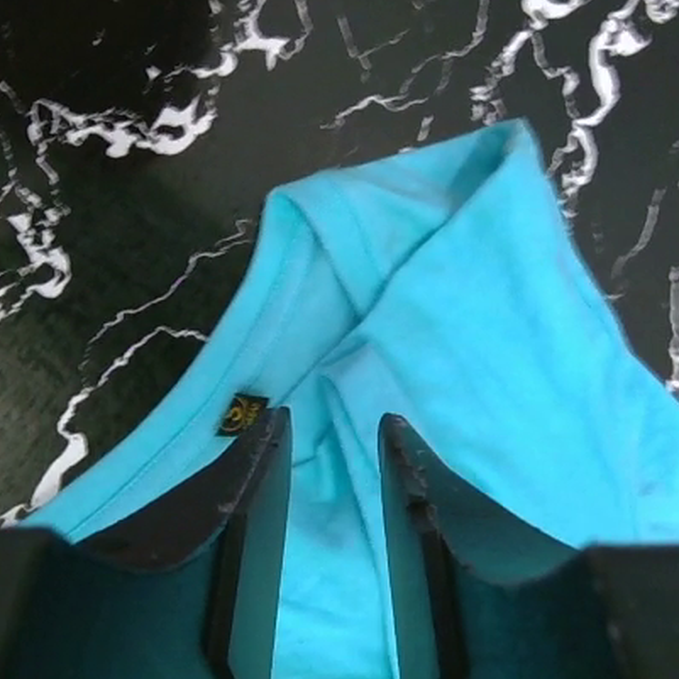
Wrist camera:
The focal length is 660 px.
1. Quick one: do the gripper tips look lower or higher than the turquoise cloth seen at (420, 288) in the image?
lower
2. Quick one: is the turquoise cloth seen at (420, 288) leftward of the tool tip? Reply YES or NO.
NO
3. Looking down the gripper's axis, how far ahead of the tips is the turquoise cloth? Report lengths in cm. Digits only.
10.9
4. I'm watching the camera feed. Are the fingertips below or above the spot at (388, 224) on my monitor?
below
